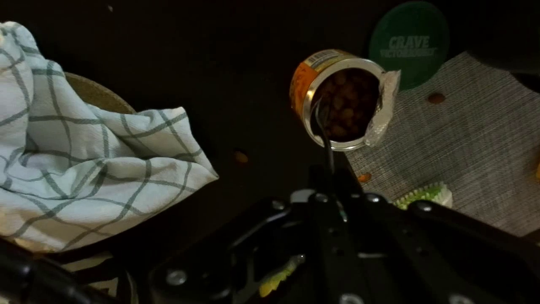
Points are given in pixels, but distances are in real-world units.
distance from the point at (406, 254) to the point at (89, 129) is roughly 27.1 cm
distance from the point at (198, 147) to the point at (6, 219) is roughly 15.1 cm
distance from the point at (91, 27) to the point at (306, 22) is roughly 19.5 cm
